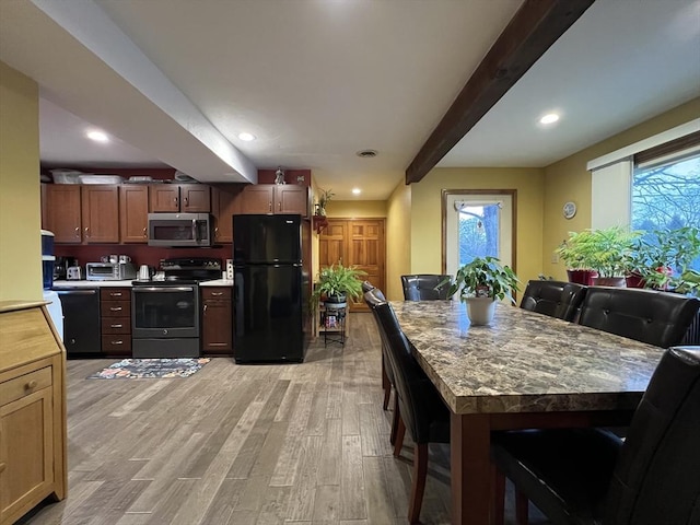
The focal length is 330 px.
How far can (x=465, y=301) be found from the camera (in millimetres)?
1897

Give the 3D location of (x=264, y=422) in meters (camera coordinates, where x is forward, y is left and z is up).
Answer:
(2.30, 0.61, -1.13)

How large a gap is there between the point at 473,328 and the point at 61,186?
4808 millimetres

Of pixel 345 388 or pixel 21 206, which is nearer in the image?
pixel 21 206

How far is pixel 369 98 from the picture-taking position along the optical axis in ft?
7.80

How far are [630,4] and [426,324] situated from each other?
5.98 ft

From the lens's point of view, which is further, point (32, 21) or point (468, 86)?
point (468, 86)

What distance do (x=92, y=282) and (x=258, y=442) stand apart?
312 centimetres

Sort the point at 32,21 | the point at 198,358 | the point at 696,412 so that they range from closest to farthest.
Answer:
the point at 696,412 < the point at 32,21 < the point at 198,358

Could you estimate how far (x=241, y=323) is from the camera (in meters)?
3.61

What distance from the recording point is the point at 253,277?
3.58m

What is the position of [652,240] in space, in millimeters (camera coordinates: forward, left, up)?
(2812, -2608, 193)

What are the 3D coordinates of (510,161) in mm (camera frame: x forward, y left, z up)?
(4098, -2013, 1271)

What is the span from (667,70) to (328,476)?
3202 millimetres

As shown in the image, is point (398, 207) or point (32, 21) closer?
point (32, 21)

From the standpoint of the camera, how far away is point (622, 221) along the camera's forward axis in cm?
318

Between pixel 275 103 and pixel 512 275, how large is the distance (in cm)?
203

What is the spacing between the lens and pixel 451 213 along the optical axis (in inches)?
172

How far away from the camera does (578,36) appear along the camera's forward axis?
1.74 m

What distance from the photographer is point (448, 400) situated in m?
0.92

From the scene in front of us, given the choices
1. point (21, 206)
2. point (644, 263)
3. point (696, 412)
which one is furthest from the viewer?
point (644, 263)

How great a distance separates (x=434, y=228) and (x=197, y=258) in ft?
10.4

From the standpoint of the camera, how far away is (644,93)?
239cm
